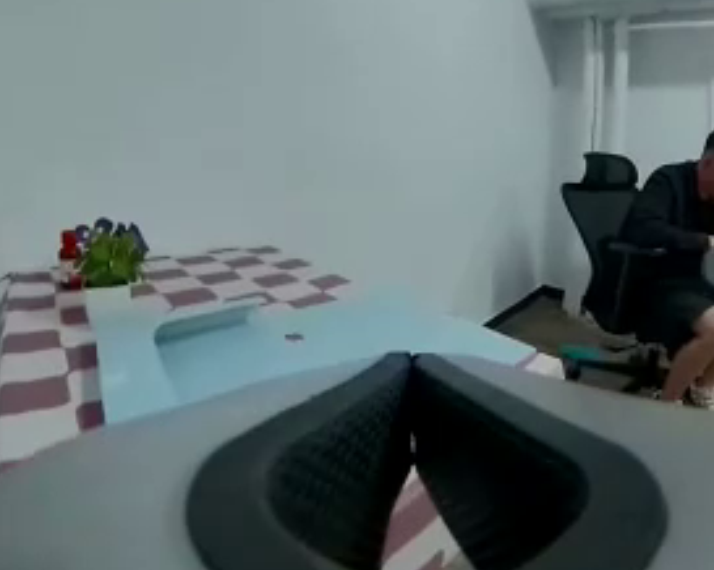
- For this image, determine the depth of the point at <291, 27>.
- 91.9 cm.
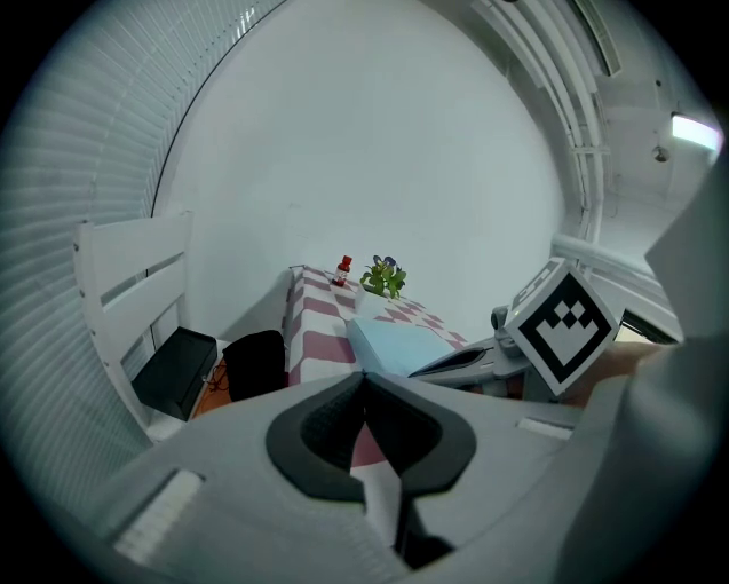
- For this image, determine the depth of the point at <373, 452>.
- 15.3 cm.
